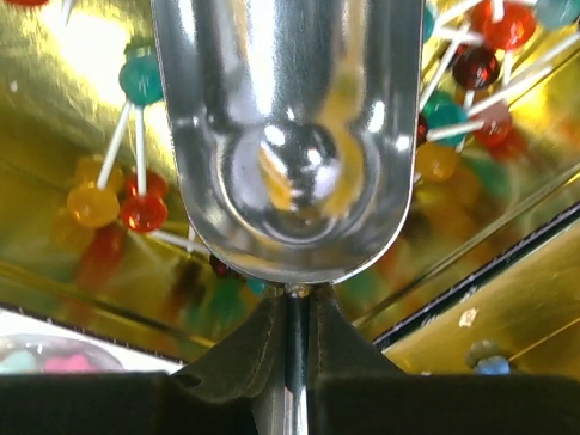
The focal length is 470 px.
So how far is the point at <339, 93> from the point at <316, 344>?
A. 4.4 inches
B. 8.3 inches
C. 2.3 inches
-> C
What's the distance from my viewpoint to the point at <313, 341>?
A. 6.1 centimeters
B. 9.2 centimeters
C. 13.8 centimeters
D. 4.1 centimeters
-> B
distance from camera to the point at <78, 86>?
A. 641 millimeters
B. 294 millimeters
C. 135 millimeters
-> C
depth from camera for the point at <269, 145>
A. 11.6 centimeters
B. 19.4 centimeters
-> A
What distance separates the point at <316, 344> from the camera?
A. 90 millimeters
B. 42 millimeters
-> A
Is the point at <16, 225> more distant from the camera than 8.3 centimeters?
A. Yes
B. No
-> A
